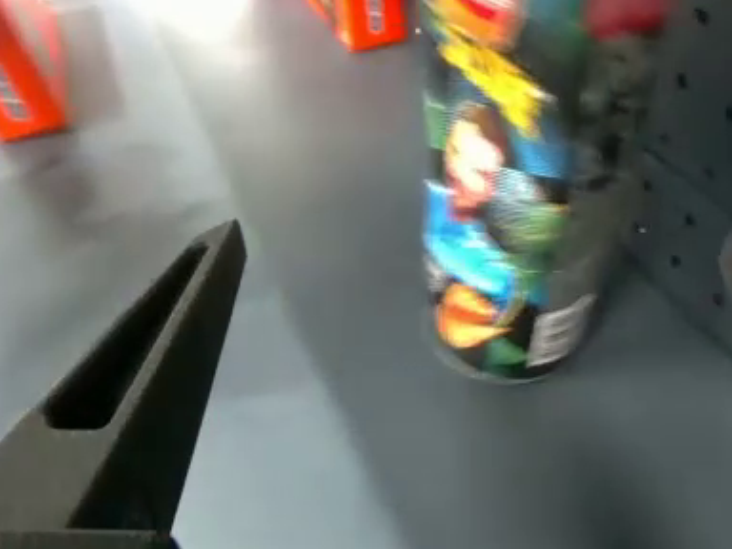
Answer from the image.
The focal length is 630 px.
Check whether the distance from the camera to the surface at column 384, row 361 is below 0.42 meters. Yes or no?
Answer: yes
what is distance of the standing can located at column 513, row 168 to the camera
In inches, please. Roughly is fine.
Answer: 7 inches
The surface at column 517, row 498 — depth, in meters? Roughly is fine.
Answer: 0.23 meters
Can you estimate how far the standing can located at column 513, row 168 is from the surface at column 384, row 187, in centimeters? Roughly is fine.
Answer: 19 centimeters
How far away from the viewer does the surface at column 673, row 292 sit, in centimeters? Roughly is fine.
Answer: 27 centimeters
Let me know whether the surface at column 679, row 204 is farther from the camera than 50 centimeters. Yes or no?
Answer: no
